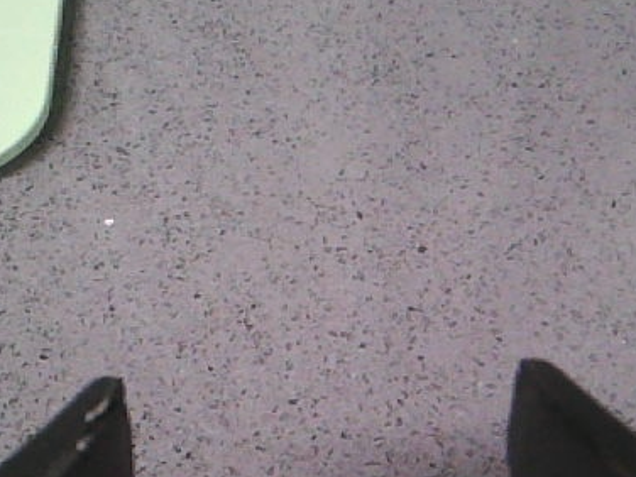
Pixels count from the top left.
**Question:** Depth to point [601, 327], please. I need it in m. Answer in JSON.
**Answer:** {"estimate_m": 0.286}

**Question:** How far does point [180, 432] lie from the point of view of this shot (m)? Answer in JSON.
**Answer:** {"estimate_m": 0.274}

**Question:** Compute the depth of point [403, 334] in camera coordinates. I need it in m. Answer in JSON.
**Answer:** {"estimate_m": 0.288}

**Question:** How far is it from point [180, 432] over to point [195, 97] (m)? Answer in JSON.
**Answer:** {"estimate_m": 0.141}

